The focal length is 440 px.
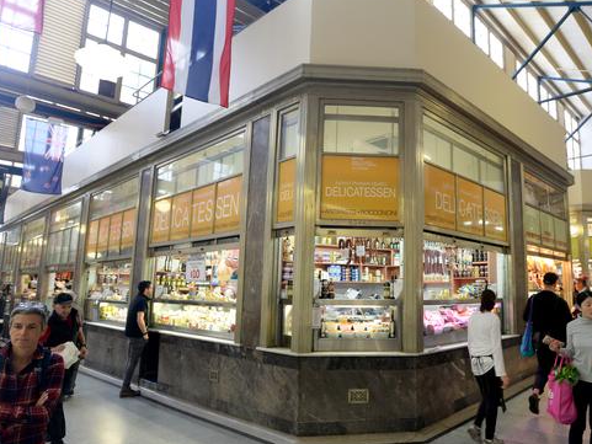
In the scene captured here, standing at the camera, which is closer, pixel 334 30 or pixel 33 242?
pixel 334 30

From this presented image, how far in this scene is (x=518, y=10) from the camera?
11334 millimetres

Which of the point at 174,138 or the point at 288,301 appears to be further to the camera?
the point at 174,138

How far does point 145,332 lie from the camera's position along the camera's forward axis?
6.84 meters

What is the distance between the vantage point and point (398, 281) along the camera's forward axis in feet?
16.8

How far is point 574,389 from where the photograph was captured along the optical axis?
357 centimetres

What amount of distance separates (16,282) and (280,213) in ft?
51.5

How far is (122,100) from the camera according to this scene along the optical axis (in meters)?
14.6

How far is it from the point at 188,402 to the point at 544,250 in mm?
7244

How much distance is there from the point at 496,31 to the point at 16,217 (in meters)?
18.0

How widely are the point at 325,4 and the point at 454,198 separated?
307 centimetres

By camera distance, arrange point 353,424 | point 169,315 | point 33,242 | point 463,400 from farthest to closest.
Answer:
1. point 33,242
2. point 169,315
3. point 463,400
4. point 353,424

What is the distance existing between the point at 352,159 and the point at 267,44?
209cm

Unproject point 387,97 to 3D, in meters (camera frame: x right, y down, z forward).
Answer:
(1.13, -1.54, 5.36)

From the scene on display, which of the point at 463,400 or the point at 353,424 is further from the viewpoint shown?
the point at 463,400

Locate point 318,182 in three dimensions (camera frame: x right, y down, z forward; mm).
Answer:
(275, -469, 5227)

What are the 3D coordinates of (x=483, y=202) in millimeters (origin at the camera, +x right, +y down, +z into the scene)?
(2970, -313, 6729)

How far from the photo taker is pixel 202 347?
242 inches

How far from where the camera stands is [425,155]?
18.2 feet

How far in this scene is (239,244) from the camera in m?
6.06

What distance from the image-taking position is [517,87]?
7.86 m

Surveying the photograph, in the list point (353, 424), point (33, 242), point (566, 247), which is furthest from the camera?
point (33, 242)

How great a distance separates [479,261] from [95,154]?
9.28 m
